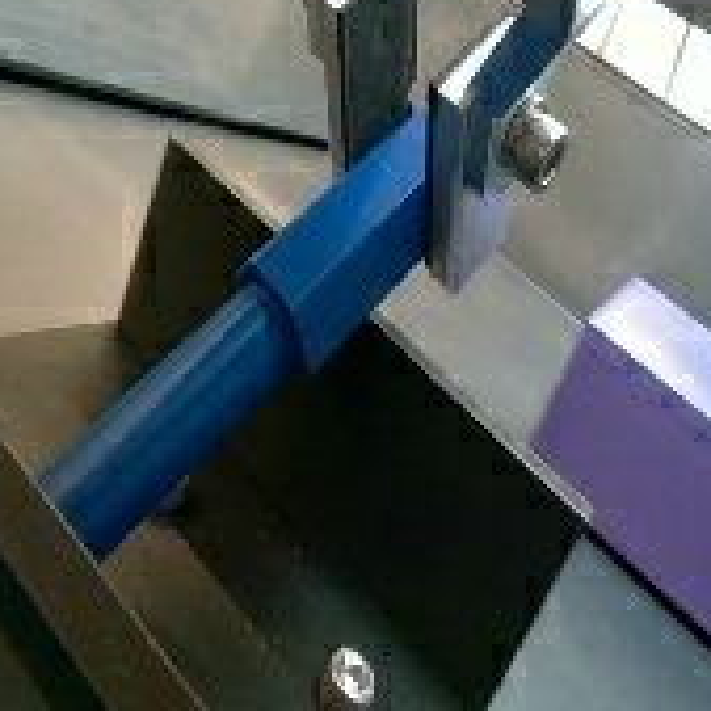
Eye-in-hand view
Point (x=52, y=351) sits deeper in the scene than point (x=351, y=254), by 0.028 metres.
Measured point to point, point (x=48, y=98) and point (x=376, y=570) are 0.239 metres apart.
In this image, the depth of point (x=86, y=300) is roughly 0.194 metres.
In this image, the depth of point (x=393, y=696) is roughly 0.131 metres.
